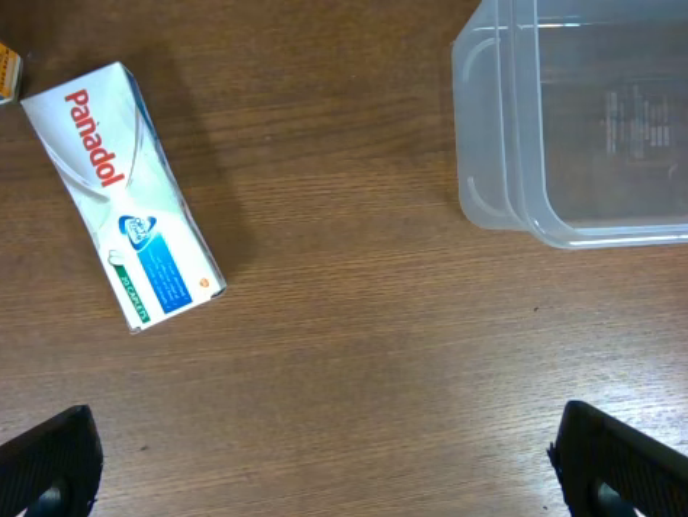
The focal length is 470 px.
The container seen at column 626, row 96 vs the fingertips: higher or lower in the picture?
The container seen at column 626, row 96 is higher in the picture.
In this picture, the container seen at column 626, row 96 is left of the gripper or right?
Right.
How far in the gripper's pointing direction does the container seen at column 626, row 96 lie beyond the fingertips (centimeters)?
Looks like 22.1 cm.
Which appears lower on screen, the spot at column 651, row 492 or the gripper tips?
The spot at column 651, row 492 is lower in the 2D image.
